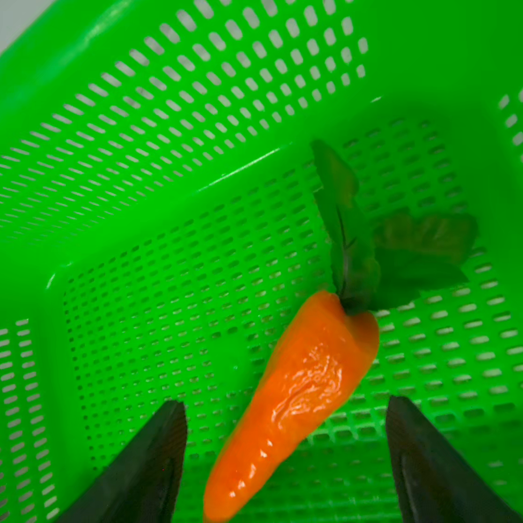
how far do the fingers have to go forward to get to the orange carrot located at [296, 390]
3.3 cm
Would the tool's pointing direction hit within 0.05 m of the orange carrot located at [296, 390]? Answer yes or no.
Yes
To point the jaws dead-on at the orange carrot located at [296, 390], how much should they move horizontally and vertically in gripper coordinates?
0.7 cm right, 3.2 cm down
